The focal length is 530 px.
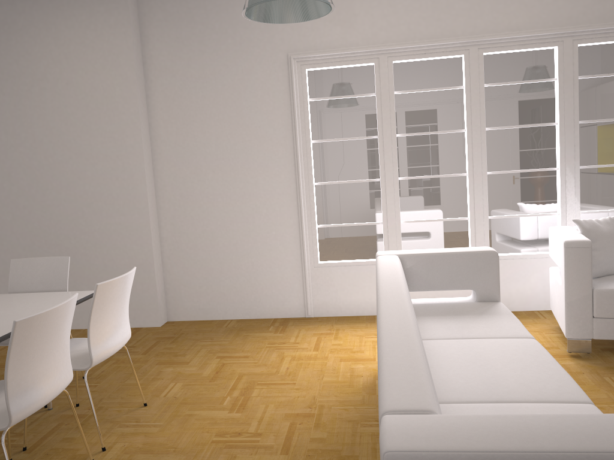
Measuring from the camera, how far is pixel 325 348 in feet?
14.1

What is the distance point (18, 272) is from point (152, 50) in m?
2.41

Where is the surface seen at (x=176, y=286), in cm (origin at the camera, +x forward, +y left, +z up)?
(535, 131, -68)

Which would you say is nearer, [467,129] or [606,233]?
[606,233]

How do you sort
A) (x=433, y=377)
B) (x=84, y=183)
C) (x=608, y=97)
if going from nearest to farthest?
(x=433, y=377)
(x=608, y=97)
(x=84, y=183)

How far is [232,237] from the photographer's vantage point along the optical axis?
5.22 m

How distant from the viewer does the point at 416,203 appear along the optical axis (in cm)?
501

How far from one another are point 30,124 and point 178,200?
1.60 m

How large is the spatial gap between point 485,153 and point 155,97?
3.17m

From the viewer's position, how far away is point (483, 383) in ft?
7.33

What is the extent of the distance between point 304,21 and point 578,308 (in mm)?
2717

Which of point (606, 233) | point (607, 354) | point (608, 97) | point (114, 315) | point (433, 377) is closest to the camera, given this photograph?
point (433, 377)

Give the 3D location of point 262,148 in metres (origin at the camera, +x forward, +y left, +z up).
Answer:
(5.08, 0.43, 0.68)

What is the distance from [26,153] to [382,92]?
349cm

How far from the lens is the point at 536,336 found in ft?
14.0

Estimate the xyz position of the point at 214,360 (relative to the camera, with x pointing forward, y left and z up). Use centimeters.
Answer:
(419, 73, -112)

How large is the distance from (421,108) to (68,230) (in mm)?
3605

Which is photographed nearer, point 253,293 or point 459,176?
point 459,176

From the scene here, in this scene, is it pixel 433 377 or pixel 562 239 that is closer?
pixel 433 377

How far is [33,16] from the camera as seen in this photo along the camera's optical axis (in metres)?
5.03

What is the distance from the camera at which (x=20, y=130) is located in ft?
17.0

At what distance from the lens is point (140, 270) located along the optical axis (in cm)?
518

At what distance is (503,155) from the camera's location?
4863mm
